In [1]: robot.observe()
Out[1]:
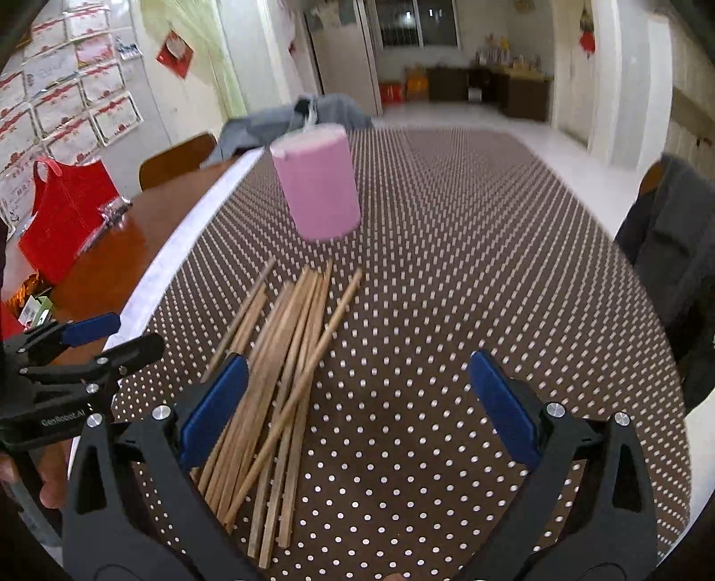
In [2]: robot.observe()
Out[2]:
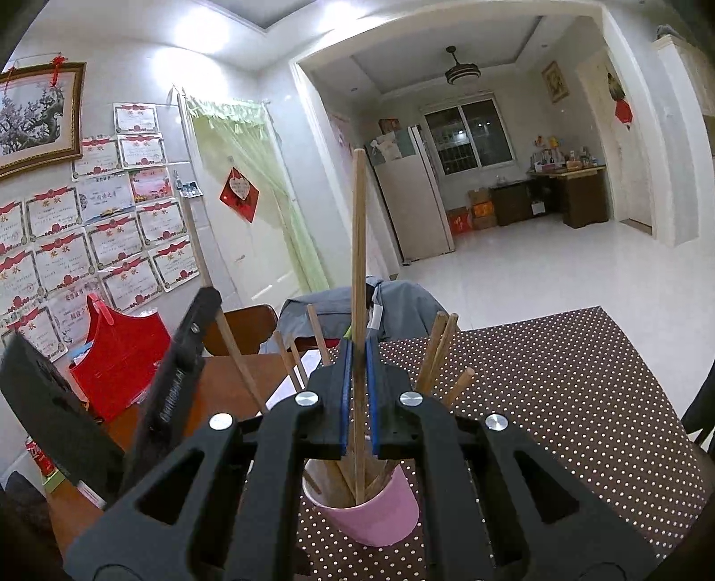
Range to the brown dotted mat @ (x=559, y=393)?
27.5 centimeters
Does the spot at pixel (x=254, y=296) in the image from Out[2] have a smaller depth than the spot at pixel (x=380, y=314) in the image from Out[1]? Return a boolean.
False
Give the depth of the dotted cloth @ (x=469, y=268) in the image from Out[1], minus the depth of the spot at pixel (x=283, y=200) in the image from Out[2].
-173.1 centimeters
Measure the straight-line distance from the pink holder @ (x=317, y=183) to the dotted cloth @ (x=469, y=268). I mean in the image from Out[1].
17.6 centimeters
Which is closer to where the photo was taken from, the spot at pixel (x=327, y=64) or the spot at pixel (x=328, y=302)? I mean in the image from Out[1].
The spot at pixel (x=328, y=302)
